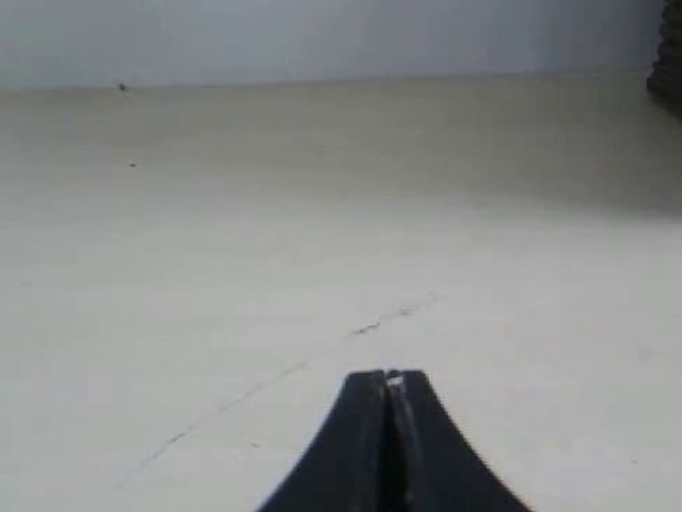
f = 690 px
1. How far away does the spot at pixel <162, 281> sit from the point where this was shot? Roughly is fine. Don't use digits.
seventeen inches
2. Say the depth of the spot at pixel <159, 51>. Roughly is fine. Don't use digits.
twenty-seven inches
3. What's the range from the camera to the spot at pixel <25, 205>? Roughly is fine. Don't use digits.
twenty-one inches
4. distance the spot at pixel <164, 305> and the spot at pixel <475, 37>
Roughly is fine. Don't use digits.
sixteen inches
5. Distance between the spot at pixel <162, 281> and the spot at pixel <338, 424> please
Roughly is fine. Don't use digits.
fourteen inches
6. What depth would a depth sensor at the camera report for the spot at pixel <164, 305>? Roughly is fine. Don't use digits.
seventeen inches
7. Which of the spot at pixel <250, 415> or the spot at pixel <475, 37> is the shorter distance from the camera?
the spot at pixel <250, 415>
